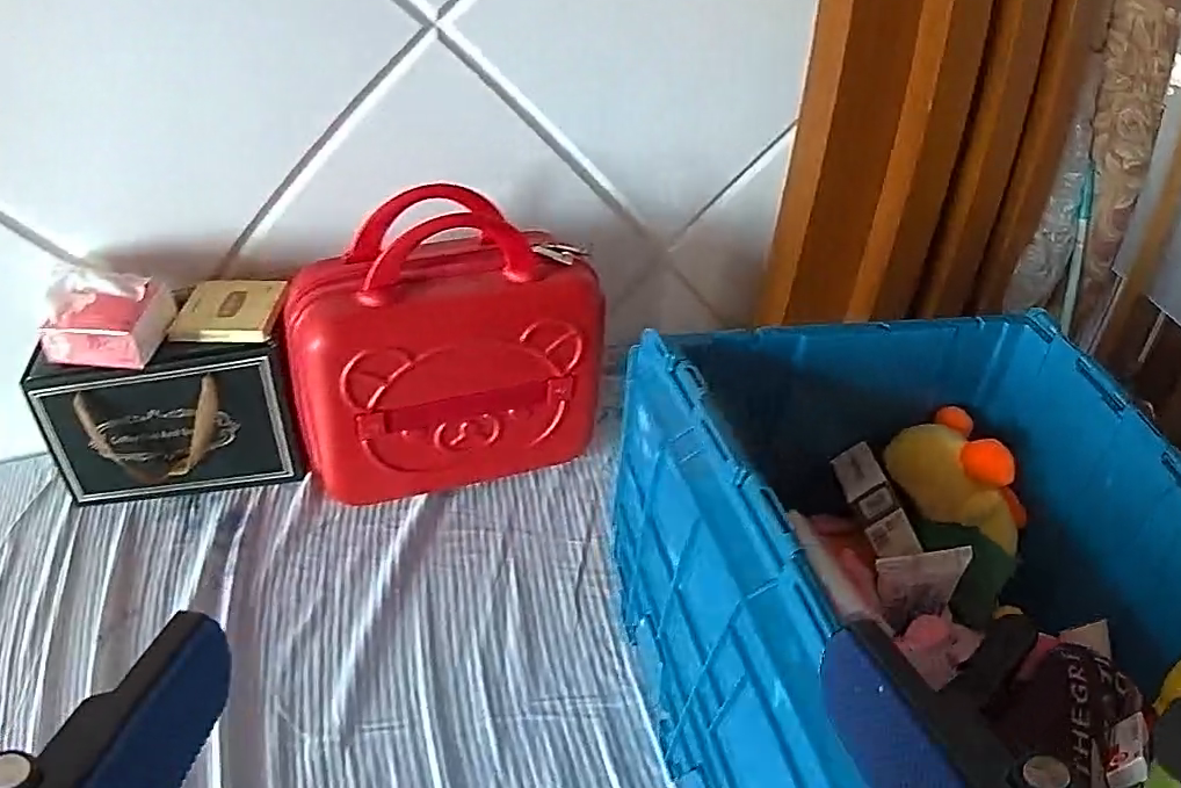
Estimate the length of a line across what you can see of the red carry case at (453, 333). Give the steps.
Physical size ≈ 29.8 cm
Opposite edges: (287, 367), (605, 304)
Size in the image = √((605 − 287)² + (367 − 304)²) = 324 px
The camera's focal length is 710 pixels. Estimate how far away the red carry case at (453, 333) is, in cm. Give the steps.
Depth = focal length × physical size / size in the image = 710 × 29.8 / 324 = 65.3 cm
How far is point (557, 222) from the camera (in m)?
0.830
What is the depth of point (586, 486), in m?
0.771
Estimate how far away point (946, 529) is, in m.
0.525
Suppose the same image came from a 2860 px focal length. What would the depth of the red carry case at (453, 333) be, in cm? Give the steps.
Depth = focal length × physical size / size in the image = 2860 × 29.8 / 324 = 263.0 cm
